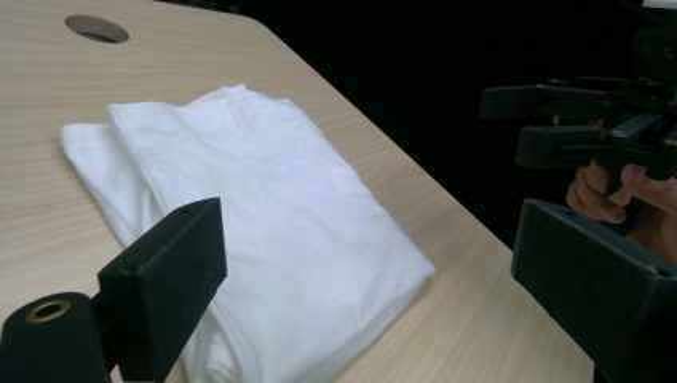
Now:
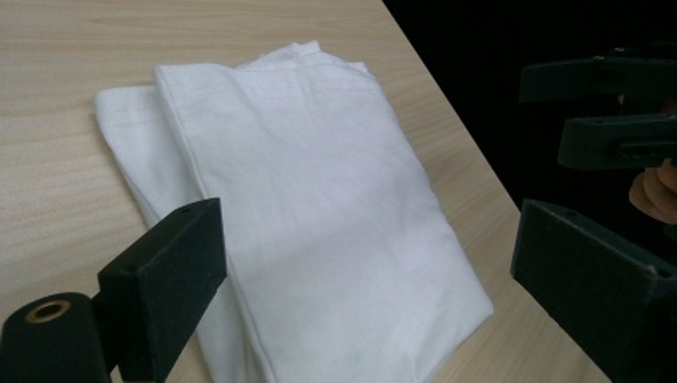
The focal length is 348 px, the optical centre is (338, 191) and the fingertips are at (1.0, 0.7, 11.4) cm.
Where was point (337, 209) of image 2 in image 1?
[274, 198]
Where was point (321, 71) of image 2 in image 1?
[249, 102]
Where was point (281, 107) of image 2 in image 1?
[217, 130]
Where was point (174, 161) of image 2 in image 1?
[128, 171]
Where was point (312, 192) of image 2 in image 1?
[249, 187]
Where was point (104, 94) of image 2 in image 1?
[67, 128]
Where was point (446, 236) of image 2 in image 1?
[379, 216]
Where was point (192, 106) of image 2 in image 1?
[139, 128]
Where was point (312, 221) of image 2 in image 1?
[252, 208]
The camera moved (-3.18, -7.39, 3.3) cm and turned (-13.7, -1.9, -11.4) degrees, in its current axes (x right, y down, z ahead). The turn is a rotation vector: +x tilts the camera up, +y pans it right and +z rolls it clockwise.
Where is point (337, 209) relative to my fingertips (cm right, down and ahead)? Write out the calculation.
Match in image 1: (274, 198)
Lens distortion: small
Without the rotation = (274, 198) rotated by (13.7, 1.9, 11.4) degrees = (292, 102)
Disparity in y = 102 - 209 = -107 px
Pixels from centre = 102 - 191 = -89 px
Depth = (focal length * move down - pixels from centre * move ahead) / disparity = (348 * (-7.39) - (-89) * 3.3) / (-107) = (-2571.72 - (-293.7)) / (-107) = -2278.02 / (-107) = 21.3 cm
Right of the camera = (x - centre x) * depth / focal length = (337 - 338) * 21.3 / 348 = -0.1 cm
Down from the camera = (y - centre y) * depth / focal length = (209 - 191) * 21.3 / 348 = 1.1 cm
From the fingertips = (right, down, depth) - fingertips = (-0.1, 1.1, 21.3) - (1.0, 0.7, 11.4) = (-1.1, 0.4, 9.9) cm
Is that point where the fingertips would close? no
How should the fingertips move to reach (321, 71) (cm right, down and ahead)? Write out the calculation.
Match in image 1: (249, 102)
Lens distortion: small
Without the rotation = (249, 102) rotated by (13.7, 1.9, 11.4) degrees = (283, -10)
Disparity in y = -10 - 71 = -81 px
Pixels from centre = -10 - 191 = -201 px
Depth = (focal length * move down - pixels from centre * move ahead) / disparity = (348 * (-7.39) - (-201) * 3.3) / (-81) = (-2571.72 - (-663.3)) / (-81) = -1908.42 / (-81) = 23.6 cm
Right of the camera = (x - centre x) * depth / focal length = (321 - 338) * 23.6 / 348 = -1.2 cm
Down from the camera = (y - centre y) * depth / focal length = (71 - 191) * 23.6 / 348 = -8.1 cm
From the fingertips = (right, down, depth) - fingertips = (-1.2, -8.1, 23.6) - (1.0, 0.7, 11.4) = (-2.2, -8.8, 12.2) cm
Is that point where the fingertips would close? no
